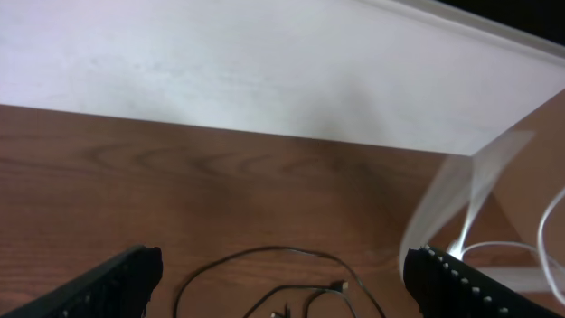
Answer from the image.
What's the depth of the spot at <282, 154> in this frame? ~71 cm.
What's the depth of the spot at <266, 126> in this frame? ~71 cm.
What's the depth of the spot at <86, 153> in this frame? ~55 cm.
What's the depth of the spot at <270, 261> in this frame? ~54 cm.
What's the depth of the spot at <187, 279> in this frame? ~48 cm.
